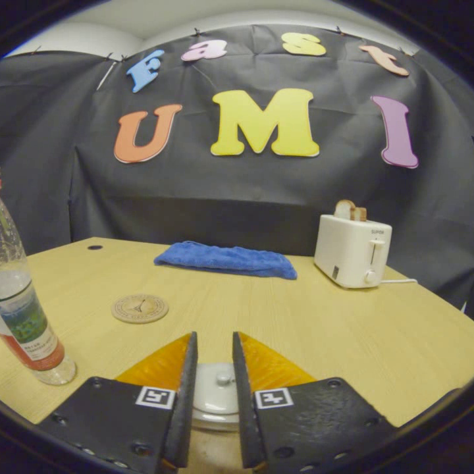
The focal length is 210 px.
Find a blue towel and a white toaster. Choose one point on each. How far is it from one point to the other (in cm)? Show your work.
Blue towel: pixel (226, 259), depth ~ 53.2 cm
White toaster: pixel (353, 250), depth ~ 37.7 cm
Offset across the image ~ 26.6 cm
Depth offset = 53.2 - 37.7 = 15.5 cm
Distance = sqrt(offset across the image**2 + depth offset**2) = sqrt(26.6**2 + 15.5**2) = 30.8 cm
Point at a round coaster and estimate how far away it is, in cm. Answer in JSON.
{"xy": [139, 308], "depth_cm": 30.4}
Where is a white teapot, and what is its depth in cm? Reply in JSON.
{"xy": [216, 398], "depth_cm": 7.1}
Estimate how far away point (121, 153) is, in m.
0.753
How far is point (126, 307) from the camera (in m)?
0.300
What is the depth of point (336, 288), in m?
0.410
